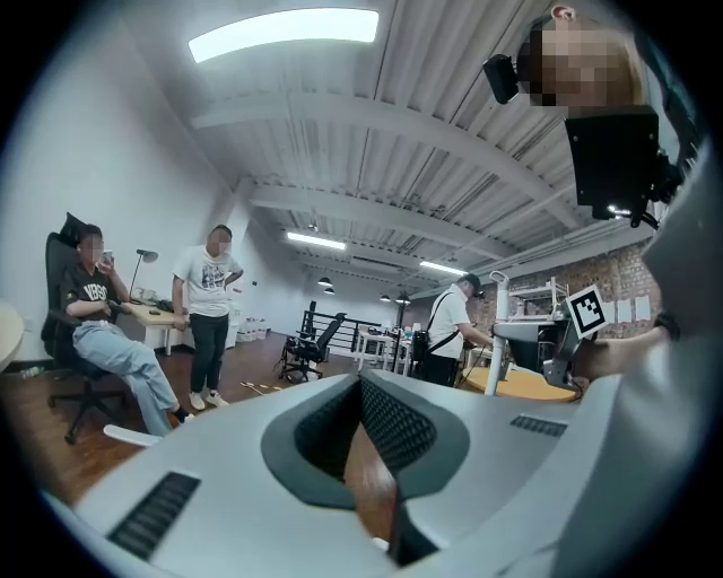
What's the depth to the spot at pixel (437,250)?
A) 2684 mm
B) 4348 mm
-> B
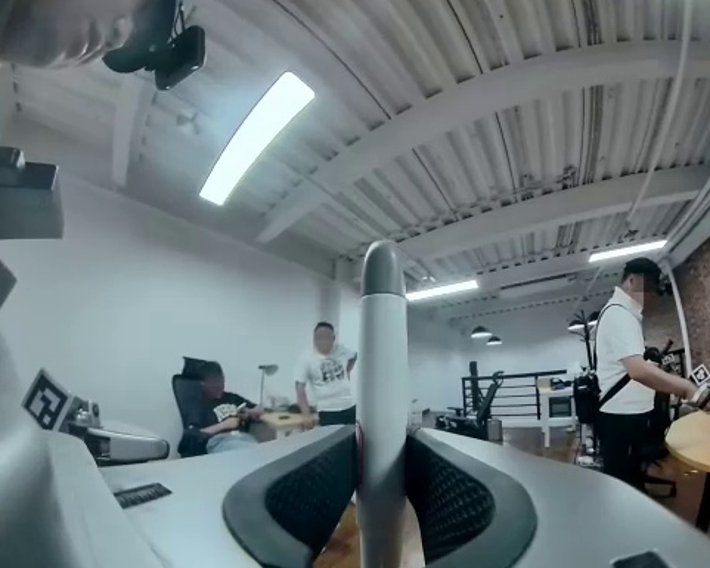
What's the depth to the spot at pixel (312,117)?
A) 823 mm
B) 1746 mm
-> B
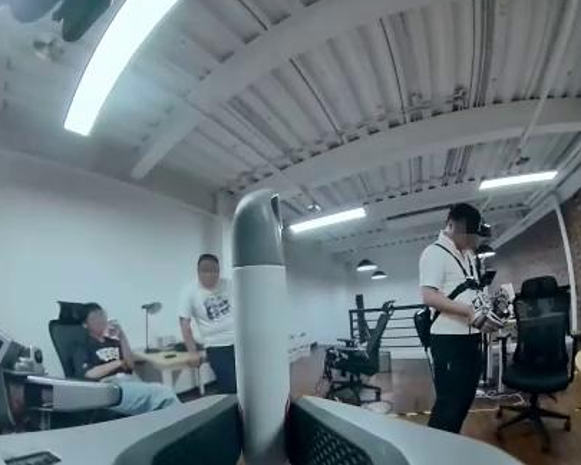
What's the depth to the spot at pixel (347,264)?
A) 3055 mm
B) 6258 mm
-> B
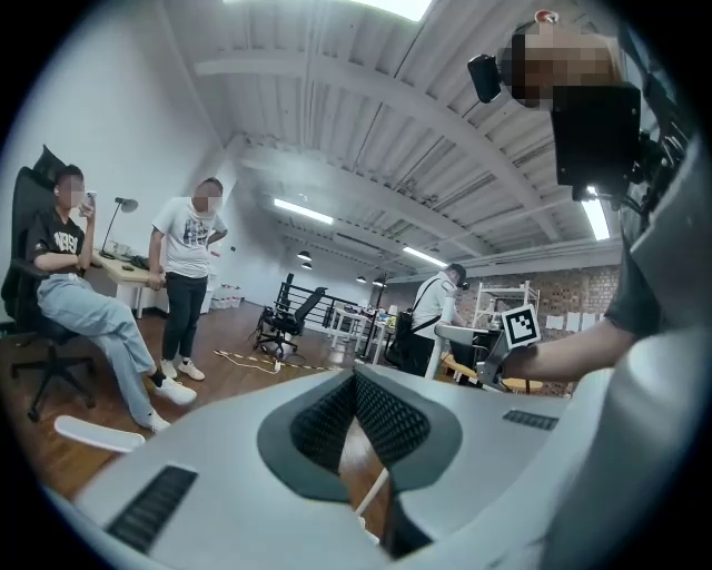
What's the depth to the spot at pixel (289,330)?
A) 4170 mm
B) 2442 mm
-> B
